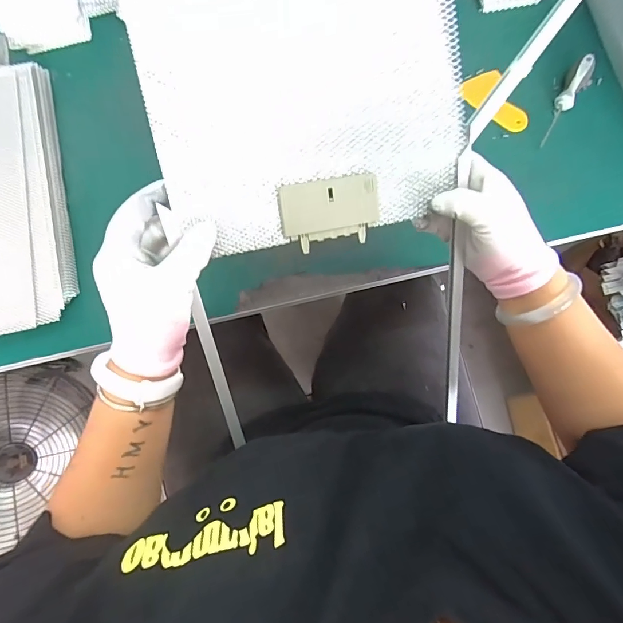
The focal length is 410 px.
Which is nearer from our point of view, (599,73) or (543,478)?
(543,478)

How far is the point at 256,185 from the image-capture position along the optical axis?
323 mm

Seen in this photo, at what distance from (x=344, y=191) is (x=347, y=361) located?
40.0 cm

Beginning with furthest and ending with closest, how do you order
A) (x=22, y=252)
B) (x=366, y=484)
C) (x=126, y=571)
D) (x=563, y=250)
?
(x=563, y=250), (x=22, y=252), (x=366, y=484), (x=126, y=571)

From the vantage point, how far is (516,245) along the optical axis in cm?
34.8

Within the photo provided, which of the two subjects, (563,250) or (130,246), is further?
(563,250)

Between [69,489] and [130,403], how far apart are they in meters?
0.095

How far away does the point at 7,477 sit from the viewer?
843 mm

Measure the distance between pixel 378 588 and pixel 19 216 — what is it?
531 millimetres

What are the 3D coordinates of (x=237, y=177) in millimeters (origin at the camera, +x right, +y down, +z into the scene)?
(-58, -105, 320)

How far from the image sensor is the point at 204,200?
315mm

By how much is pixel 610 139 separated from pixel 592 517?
2.046ft

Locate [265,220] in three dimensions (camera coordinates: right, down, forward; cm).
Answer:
(-3.7, -7.5, 33.4)

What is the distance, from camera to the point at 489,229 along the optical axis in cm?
33.2

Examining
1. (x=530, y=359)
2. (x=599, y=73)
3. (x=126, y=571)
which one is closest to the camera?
(x=126, y=571)

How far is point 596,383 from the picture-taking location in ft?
1.223

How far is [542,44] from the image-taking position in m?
0.332

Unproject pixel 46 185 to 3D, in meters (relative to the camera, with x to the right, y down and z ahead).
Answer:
(-0.321, -0.153, 0.495)

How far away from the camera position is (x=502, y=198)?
352 millimetres

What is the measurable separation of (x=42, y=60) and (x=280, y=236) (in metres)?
0.499

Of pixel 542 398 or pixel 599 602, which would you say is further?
pixel 542 398

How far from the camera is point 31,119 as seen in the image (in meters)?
0.510

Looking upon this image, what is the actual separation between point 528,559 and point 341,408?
33.2cm
